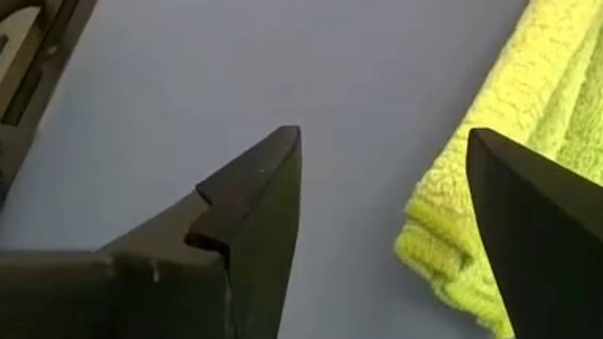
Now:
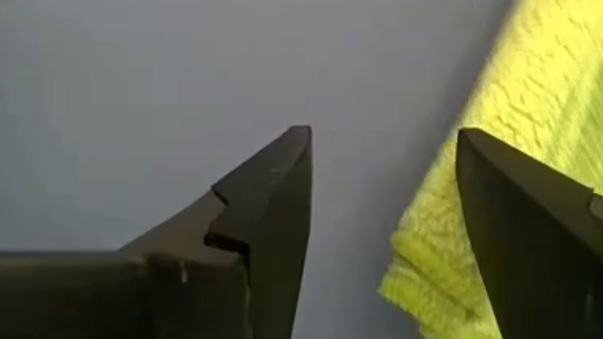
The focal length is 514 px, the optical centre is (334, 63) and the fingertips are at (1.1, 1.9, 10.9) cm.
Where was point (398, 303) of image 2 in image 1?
[409, 260]
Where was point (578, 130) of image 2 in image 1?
[562, 133]
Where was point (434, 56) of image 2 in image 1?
[445, 67]
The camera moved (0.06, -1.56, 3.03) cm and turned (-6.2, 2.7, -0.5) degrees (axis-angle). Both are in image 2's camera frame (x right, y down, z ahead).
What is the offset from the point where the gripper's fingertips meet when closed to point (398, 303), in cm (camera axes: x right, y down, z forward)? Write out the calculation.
In image 1: (409, 260)
Lens distortion: small
Without the rotation = (409, 260) rotated by (6.2, -2.7, 0.5) degrees = (381, 198)
Shift in y = 198 - 303 = -105 px
Pixels from centre = 198 - 63 = 135 px
Depth = (focal length × move down - pixels from centre × move ahead) / shift = (514 × (-1.56) - 135 × 3.03) / (-105) = (-801.84 - 409.05) / (-105) = -1210.89 / (-105) = 11.5 cm
Right of the camera = (x - centre x) × depth / focal length = (398 - 334) × 11.5 / 514 = 1.4 cm
Down from the camera = (y - centre y) × depth / focal length = (303 - 63) × 11.5 / 514 = 5.4 cm
From the fingertips = (right, down, depth) - fingertips = (1.4, 5.4, 11.5) - (1.1, 1.9, 10.9) = (0.3, 3.5, 0.6) cm
Between the fingers? no
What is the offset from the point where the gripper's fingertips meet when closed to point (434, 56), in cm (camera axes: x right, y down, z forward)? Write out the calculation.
In image 1: (445, 67)
Lens distortion: small
Without the rotation = (445, 67) rotated by (6.2, -2.7, 0.5) degrees = (421, 12)
Shift in y = 12 - 56 = -44 px
Pixels from centre = 12 - 63 = -51 px
Depth = (focal length × move down - pixels from centre × move ahead) / shift = (514 × (-1.56) - (-51) × 3.03) / (-44) = (-801.84 - (-154.53)) / (-44) = -647.31 / (-44) = 14.7 cm
Right of the camera = (x - centre x) × depth / focal length = (434 - 334) × 14.7 / 514 = 2.9 cm
Down from the camera = (y - centre y) × depth / focal length = (56 - 63) × 14.7 / 514 = -0.2 cm
From the fingertips = (right, down, depth) - fingertips = (2.9, -0.2, 14.7) - (1.1, 1.9, 10.9) = (1.8, -2.1, 3.8) cm
Between the fingers? no
